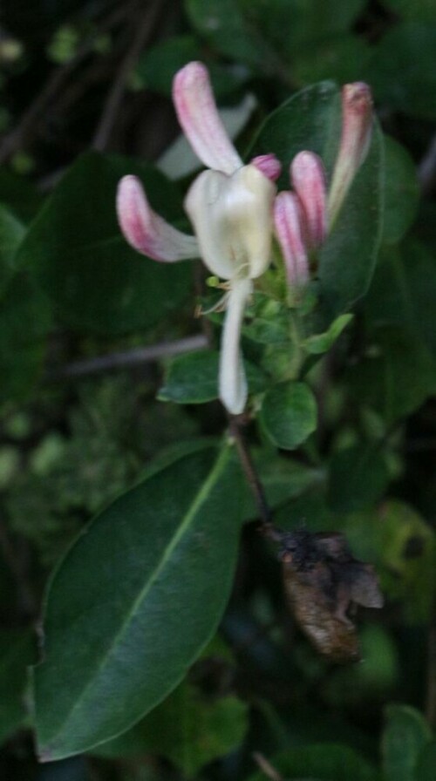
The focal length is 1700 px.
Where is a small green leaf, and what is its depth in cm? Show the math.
Location: (136, 601)
Edge pixels: (47, 758), (225, 447)
Size in pixels = sqrt((225 - 47)^2 + (758 - 447)^2) = 358 px
Actual size: about 4.5 cm
Distance = focal length * actual size / size in pixels = 1700 * 4.5 / 358 = 21.4 cm
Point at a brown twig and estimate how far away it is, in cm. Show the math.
Location: (127, 358)
Edge pixels: (45, 377), (206, 341)
Size in pixels = sqrt((206 - 45)^2 + (377 - 341)^2) = 165 px
Actual size: about 2.8 cm
Distance = focal length * actual size / size in pixels = 1700 * 2.8 / 165 = 28.8 cm
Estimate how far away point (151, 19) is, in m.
0.321
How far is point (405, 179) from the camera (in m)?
0.246
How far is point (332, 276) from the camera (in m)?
0.209
